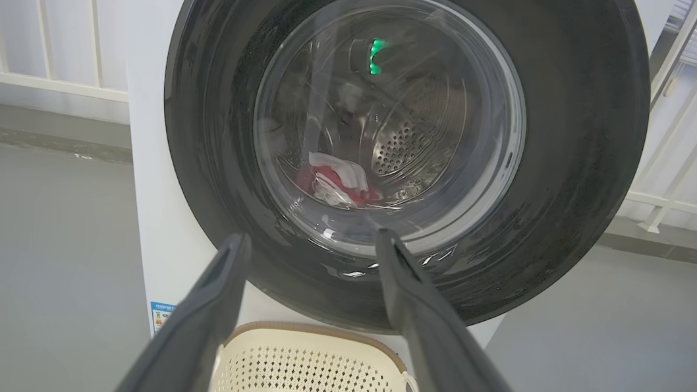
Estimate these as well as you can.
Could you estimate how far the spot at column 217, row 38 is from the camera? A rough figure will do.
11 in.
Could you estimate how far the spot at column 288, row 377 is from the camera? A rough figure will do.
21 in.
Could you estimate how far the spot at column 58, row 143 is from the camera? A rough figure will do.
37 in.
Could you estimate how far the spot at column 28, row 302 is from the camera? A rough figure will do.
21 in.
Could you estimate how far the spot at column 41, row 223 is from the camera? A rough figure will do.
28 in.
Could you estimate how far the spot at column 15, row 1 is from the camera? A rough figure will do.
31 in.
